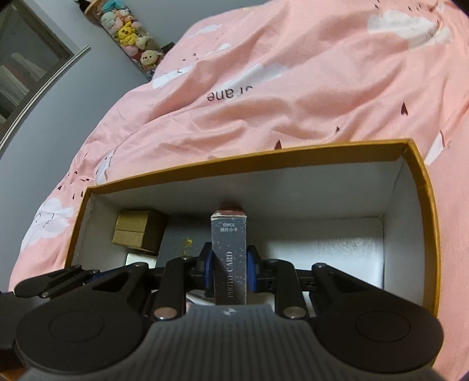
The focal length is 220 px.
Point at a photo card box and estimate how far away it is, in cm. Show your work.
Pixel: (229, 258)
Edge pixels: (214, 254), (246, 254)
Apparent size = 246 - 214 = 32 px
Physical size ~ 1.8 cm
Distance from the camera = focal length * physical size / apparent size = 220 * 1.8 / 32 = 12.4 cm
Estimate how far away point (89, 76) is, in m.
1.165
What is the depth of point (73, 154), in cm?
116.9
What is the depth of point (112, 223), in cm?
25.1
